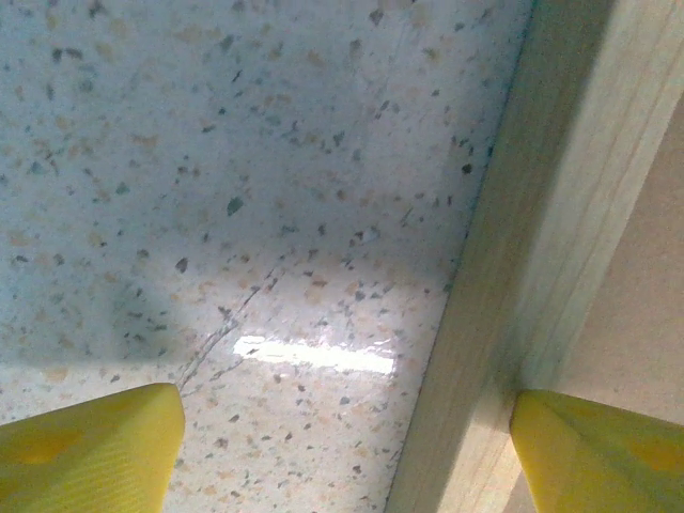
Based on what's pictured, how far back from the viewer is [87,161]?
0.281ft

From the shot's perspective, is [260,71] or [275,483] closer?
[260,71]

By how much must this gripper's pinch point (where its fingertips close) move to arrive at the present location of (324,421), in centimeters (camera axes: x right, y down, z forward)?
(-0.6, 1.2, 2.4)

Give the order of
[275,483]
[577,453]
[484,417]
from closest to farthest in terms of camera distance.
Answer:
[577,453] → [484,417] → [275,483]

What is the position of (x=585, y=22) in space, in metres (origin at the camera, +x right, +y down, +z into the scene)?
(0.043, -0.041, 0.072)

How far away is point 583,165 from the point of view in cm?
7.6

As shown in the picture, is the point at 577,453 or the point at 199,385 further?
the point at 199,385

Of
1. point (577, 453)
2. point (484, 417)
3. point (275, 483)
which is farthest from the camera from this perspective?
point (275, 483)

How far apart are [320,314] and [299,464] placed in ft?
0.162

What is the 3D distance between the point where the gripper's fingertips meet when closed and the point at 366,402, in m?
0.025

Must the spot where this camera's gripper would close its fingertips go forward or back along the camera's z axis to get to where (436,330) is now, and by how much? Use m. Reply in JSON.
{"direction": "forward", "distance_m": 0.018}

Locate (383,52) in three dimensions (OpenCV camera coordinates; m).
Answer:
(0.009, -0.042, 0.086)

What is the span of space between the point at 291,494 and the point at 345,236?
83 millimetres

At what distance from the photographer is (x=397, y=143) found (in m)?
0.093

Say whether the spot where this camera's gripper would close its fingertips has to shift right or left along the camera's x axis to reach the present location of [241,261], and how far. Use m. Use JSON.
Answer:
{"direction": "left", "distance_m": 0.025}

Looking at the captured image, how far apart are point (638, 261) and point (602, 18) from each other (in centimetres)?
6.7

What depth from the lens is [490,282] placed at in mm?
89

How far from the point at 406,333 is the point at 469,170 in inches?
1.75

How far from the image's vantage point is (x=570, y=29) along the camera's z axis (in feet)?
0.248

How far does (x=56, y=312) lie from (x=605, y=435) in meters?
0.115

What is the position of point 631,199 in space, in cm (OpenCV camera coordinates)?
(5.6, -1.1, 8.0)

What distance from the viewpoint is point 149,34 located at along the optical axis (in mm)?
79

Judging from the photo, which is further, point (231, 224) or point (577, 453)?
point (231, 224)

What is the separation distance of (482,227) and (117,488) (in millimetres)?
87

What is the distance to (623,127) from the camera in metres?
0.075

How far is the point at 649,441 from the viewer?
69 millimetres

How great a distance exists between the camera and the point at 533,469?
0.085 m
